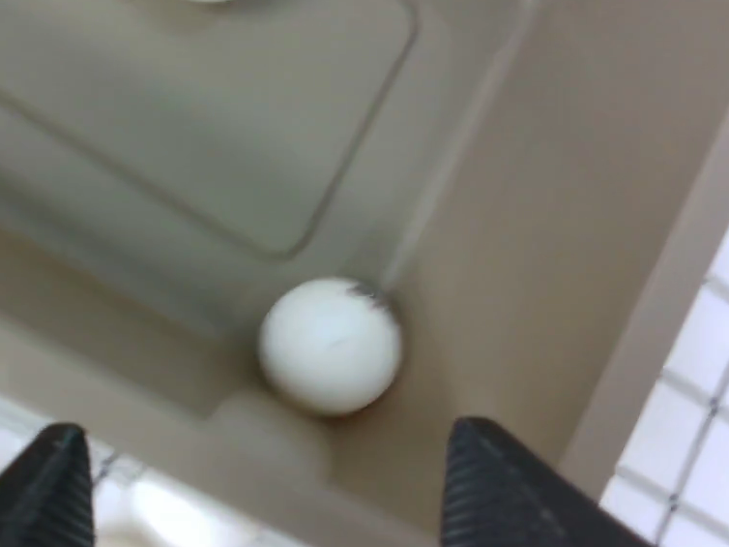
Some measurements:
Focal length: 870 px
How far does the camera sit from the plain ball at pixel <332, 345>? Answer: I'd estimate 24.2 cm.
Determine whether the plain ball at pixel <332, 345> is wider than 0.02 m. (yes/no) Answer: Yes.
